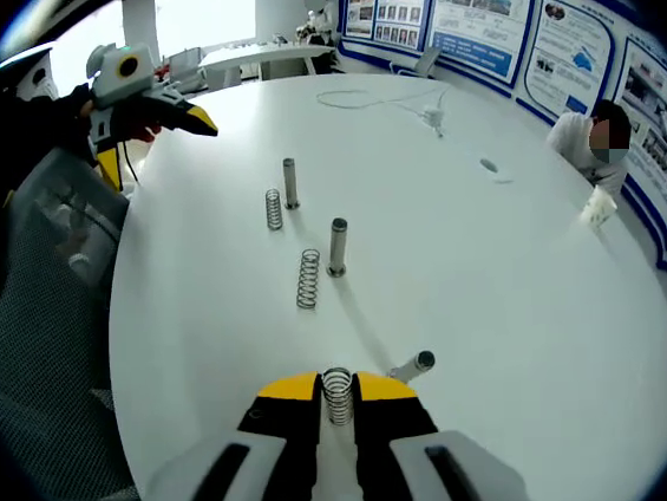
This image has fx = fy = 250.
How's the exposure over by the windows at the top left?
It's overexposed there, with the windows blown out to white.
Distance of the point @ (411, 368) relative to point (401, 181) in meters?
0.252 m
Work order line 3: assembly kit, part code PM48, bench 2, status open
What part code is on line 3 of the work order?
PM48
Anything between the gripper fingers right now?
Yes, a small metal coil spring is between the yellow fingertips.
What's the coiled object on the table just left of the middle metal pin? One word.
Spring
